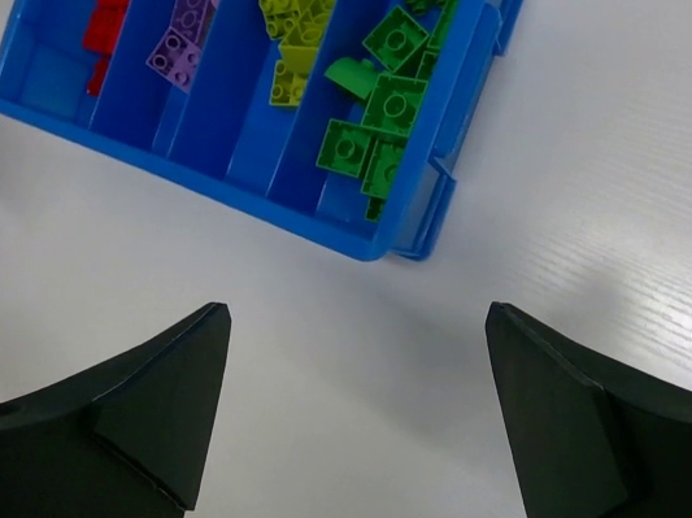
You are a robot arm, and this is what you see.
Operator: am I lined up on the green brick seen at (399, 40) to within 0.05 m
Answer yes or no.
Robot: yes
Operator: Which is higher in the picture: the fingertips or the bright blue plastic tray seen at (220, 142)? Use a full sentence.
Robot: In the picture, the bright blue plastic tray seen at (220, 142) appears higher than the fingertips.
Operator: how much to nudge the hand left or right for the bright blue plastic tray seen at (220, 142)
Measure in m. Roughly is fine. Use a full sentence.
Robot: The horizontal offset in the image from the tool tip to the bright blue plastic tray seen at (220, 142) is 0.10 m to the left.
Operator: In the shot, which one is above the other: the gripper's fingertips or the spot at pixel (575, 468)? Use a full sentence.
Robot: The gripper's fingertips appear above the spot at pixel (575, 468) in the shot.
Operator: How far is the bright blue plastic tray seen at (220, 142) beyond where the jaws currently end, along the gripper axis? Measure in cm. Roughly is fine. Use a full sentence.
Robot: For the fingertips to be even with the bright blue plastic tray seen at (220, 142), the arm must advance 21 cm.
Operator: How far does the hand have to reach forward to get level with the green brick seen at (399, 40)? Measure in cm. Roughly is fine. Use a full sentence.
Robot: The approach-axis offset between the TCP and the green brick seen at (399, 40) is 22 cm.
